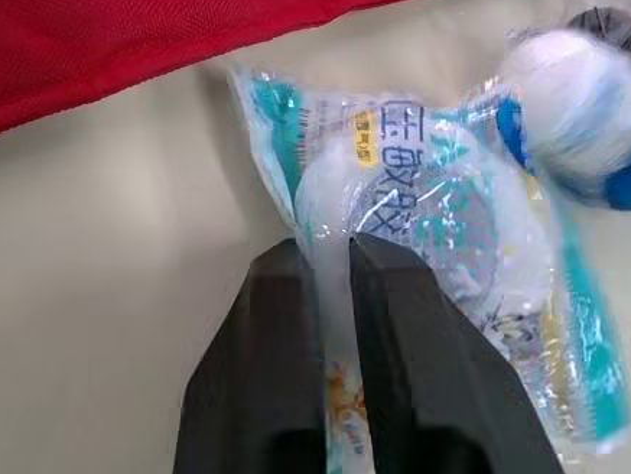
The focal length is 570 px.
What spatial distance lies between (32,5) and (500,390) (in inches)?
3.11

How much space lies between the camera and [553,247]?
125 mm

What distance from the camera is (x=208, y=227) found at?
0.328 feet

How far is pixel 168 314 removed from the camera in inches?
3.61

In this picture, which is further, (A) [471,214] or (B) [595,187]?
(B) [595,187]

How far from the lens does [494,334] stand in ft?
0.385

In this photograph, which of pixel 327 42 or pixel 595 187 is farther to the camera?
pixel 595 187

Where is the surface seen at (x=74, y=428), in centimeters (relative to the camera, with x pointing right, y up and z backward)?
(-3.5, -2.7, -8.0)

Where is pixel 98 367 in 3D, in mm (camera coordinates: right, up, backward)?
(-32, -20, -84)

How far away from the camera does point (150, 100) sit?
0.094 m

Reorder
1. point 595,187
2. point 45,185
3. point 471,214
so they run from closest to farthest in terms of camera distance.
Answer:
1. point 45,185
2. point 471,214
3. point 595,187

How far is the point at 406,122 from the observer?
110mm

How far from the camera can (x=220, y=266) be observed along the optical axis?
0.100 meters

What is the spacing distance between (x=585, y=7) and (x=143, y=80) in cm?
15.9

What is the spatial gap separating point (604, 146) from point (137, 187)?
0.122m

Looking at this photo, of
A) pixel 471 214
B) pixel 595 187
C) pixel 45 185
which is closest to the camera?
pixel 45 185

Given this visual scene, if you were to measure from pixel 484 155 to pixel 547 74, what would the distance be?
36 mm

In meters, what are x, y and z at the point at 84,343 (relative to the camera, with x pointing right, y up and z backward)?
(-0.035, -0.016, -0.083)

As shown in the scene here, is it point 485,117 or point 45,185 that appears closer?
point 45,185

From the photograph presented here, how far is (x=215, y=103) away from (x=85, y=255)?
0.038m

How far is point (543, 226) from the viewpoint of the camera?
12.5cm

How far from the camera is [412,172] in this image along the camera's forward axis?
0.109 meters
